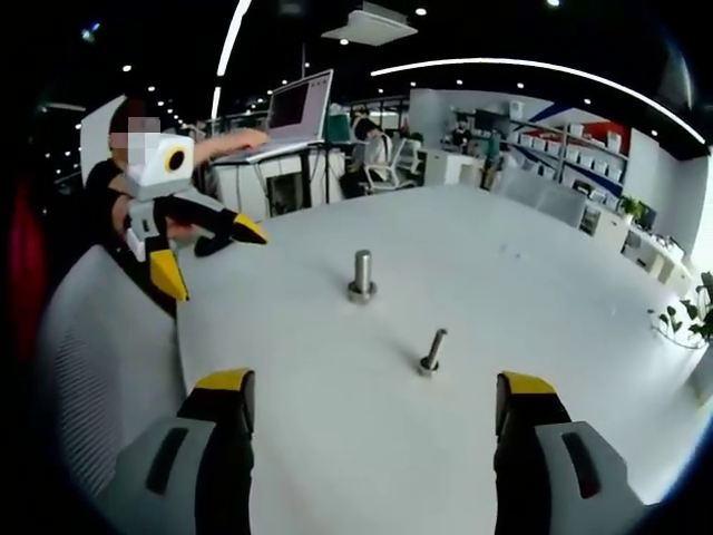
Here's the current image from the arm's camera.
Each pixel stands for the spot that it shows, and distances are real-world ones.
| dist the spot at pixel x=335, y=424 to the spot at pixel x=413, y=387 | 8.1 centimeters. |
| dist the spot at pixel x=331, y=450 to the spot at pixel x=435, y=324 | 18.6 centimeters. |
| dist the spot at pixel x=530, y=329 to the spot at pixel x=335, y=472 | 29.1 centimeters. |
| farther object (the spot at pixel x=530, y=329 | the spot at pixel x=413, y=387) | The spot at pixel x=530, y=329. |
| distance to the spot at pixel x=435, y=324 minus distance to the spot at pixel x=331, y=450 | 12.6 centimeters. |
| the spot at pixel x=286, y=360 observed depth | 22.5 centimeters. |
| the spot at pixel x=335, y=424 z distance from camera | 17.1 centimeters. |
| range to the spot at pixel x=335, y=472 | 13.3 centimeters. |
